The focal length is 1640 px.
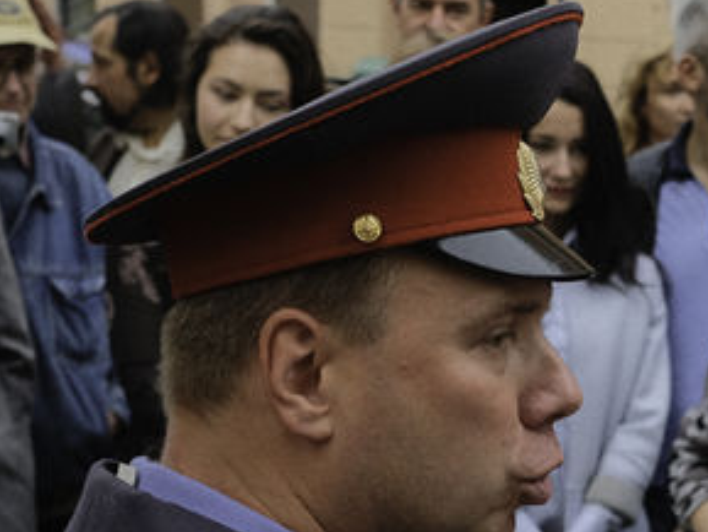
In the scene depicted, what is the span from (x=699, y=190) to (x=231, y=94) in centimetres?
126

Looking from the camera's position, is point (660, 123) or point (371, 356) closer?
point (371, 356)

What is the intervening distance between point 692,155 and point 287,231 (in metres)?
3.05

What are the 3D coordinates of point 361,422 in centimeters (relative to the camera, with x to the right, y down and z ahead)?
(1, 12, 128)

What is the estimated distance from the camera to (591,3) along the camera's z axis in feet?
66.7

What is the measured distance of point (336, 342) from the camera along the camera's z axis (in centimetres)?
128

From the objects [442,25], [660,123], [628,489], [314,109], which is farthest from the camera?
[660,123]

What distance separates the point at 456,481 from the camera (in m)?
1.29

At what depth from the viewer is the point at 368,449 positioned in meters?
1.29

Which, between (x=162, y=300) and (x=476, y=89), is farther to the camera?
(x=162, y=300)

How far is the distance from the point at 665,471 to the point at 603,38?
1670 cm

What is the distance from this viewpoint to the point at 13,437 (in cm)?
374

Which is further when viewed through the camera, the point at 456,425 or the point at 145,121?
the point at 145,121

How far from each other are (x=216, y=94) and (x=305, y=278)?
7.72ft

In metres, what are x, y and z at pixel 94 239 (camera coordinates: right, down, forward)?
(-0.23, -0.02, 1.49)

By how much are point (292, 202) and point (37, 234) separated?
2.87 m

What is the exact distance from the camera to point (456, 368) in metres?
1.27

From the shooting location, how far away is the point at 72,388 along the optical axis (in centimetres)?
395

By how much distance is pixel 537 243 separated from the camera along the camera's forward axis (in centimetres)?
131

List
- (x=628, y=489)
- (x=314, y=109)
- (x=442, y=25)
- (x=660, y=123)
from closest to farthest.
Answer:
(x=314, y=109), (x=628, y=489), (x=442, y=25), (x=660, y=123)

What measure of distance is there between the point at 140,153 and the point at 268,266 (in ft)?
11.6

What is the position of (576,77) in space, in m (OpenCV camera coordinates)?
(0.50, -0.43, 3.71)

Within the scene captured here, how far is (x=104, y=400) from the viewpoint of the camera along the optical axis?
4.01 meters
